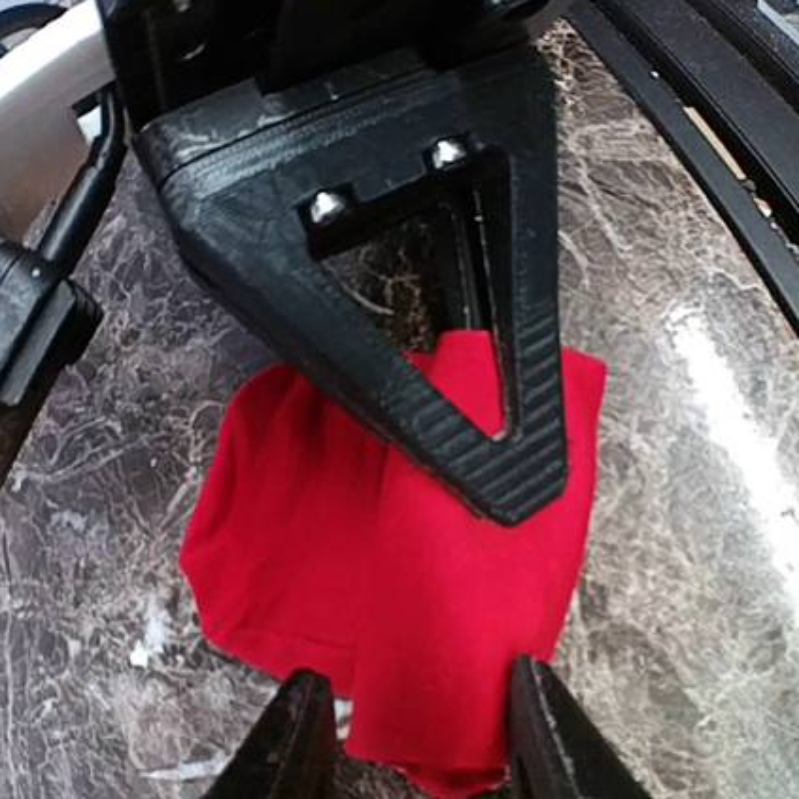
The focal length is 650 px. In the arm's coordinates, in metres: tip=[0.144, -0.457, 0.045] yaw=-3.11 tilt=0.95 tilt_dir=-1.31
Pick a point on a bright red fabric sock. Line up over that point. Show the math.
Bright red fabric sock: at (335, 563)
Going straight down, the gripper lands at: (428, 685)
Gap right in the image ≈ -0.026 m
Gap up in the image ≈ 0.025 m
Image right, in the arm's axes = (cos(yaw), sin(yaw)) = (cos(-3.11), sin(-3.11)) = (-1.000, -0.032)
Image up, in the arm's axes = (-sin(yaw), cos(yaw)) = (0.032, -1.000)
Move = gap right × image right + gap up × image up = -0.026 × (-1.000, -0.032) + 0.025 × (0.032, -1.000) = (0.027, -0.024) m
New position = tip + move = (0.144, -0.457) + (0.027, -0.024) = (0.171, -0.481) m
Distance to move = √(0.027² + (-0.024)²) = 0.036 m
Already lined up (within 0.02 m)? 0.036 ≥ 0.02, so no
